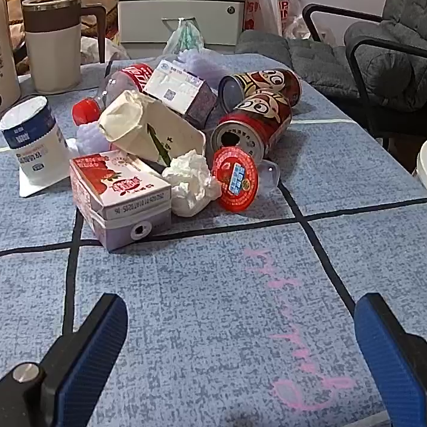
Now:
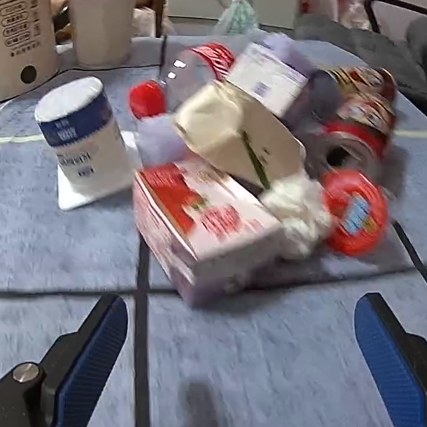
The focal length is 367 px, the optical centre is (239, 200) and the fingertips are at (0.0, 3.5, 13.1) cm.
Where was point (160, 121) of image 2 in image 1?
[93, 126]
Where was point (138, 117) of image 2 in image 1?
[78, 125]
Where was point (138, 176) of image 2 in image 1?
[71, 163]
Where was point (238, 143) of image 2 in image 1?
[145, 134]
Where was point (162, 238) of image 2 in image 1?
[86, 201]
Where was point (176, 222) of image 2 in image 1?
[94, 188]
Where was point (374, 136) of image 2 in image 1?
[260, 121]
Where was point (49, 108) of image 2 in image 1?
[8, 120]
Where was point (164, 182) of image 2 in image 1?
[90, 165]
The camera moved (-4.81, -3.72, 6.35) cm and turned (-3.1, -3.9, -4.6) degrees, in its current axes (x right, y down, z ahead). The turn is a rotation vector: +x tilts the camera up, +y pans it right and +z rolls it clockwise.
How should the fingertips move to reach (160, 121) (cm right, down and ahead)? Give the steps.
In image 1: (93, 126)
Lens distortion: too large to triangulate
Depth by eye ≈ 23.9 cm
Right of the camera ≈ -5.3 cm
Down from the camera ≈ -5.2 cm
From the fingertips = (right, down, depth) - fingertips = (-5.3, -5.2, 23.9) - (0.0, 3.5, 13.1) = (-5.3, -8.7, 10.8) cm
Between the fingers? no
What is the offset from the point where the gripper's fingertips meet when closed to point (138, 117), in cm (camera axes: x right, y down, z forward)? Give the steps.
In image 1: (78, 125)
Lens distortion: too large to triangulate
Depth by eye ≈ 27.9 cm
Right of the camera ≈ -8.0 cm
Down from the camera ≈ -6.5 cm
From the fingertips = (right, down, depth) - fingertips = (-8.0, -6.5, 27.9) - (0.0, 3.5, 13.1) = (-8.0, -10.0, 14.8) cm
Between the fingers? no
